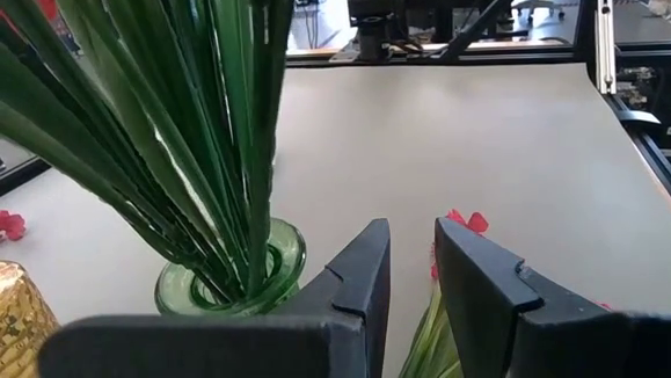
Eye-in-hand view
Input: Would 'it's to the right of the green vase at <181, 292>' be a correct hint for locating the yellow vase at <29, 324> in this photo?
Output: No
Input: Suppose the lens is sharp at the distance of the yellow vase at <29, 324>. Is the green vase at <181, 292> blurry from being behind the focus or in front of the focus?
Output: In front of the focus
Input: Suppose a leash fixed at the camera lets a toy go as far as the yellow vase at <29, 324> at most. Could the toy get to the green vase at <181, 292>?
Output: Yes
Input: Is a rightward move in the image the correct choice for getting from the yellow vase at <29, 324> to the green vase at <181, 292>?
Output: Yes
